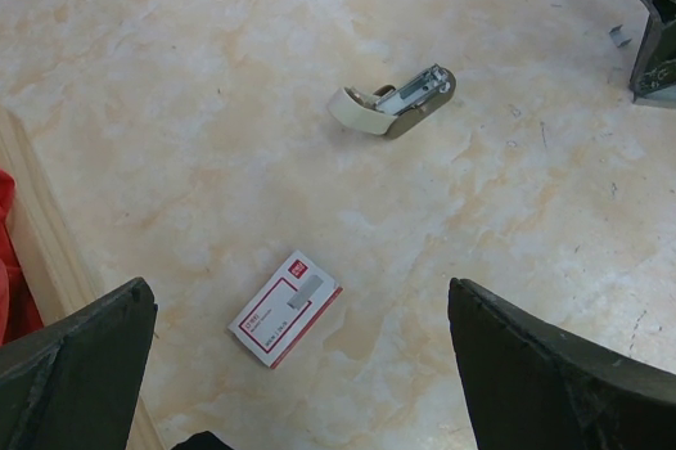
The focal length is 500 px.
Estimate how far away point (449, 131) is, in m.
0.35
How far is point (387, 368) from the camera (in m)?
0.31
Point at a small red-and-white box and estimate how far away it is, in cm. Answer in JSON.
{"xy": [298, 292], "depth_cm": 32.1}
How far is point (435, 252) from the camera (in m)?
0.33
